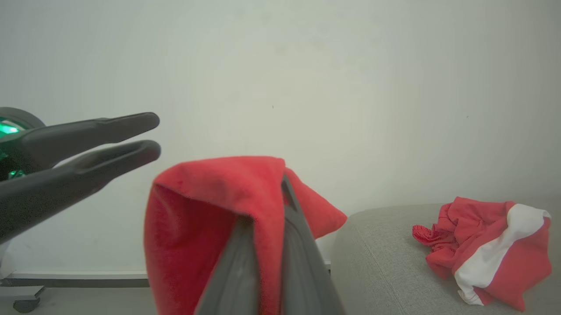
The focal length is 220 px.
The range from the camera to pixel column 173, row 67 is 0.525 m.
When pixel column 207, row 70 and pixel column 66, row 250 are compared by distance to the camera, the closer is pixel column 207, row 70.
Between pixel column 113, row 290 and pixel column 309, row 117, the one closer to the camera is pixel column 309, row 117.
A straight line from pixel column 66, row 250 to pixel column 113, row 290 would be 0.196 m long.
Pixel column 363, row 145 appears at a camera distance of 0.591 m.
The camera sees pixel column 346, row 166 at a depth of 0.609 m.
